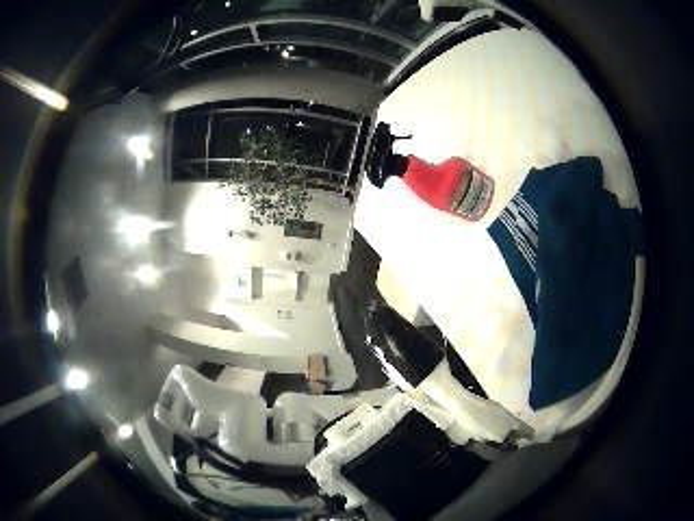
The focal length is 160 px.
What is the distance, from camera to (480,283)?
0.903ft

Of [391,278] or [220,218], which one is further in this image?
[220,218]

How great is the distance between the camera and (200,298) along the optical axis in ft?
10.182

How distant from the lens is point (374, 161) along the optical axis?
0.202 meters

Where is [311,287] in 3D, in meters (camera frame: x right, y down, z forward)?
(-0.776, 0.723, 3.735)

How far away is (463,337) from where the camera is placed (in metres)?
0.289

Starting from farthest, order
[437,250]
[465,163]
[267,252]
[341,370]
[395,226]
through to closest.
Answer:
[267,252] → [341,370] → [395,226] → [437,250] → [465,163]

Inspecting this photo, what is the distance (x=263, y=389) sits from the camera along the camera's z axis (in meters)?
2.694

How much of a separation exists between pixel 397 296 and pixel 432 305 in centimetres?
76.0

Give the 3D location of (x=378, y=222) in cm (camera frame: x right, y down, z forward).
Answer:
(16.7, -16.8, 79.5)

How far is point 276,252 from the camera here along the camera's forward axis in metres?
3.248

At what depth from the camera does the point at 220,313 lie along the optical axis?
3339mm

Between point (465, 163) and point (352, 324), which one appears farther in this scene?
point (352, 324)

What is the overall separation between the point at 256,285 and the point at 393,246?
357.1 centimetres

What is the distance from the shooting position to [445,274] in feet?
1.223

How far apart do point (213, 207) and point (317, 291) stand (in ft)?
9.562

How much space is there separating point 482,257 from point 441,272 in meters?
0.124

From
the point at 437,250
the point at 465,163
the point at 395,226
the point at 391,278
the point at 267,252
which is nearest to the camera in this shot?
the point at 465,163

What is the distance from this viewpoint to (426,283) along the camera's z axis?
44.0cm

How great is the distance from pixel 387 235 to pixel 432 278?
0.328 meters

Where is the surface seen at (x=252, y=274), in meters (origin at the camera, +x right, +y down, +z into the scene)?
(-2.018, 0.398, 3.309)

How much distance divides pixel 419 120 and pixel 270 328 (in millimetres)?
4224

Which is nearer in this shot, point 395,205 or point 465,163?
point 465,163
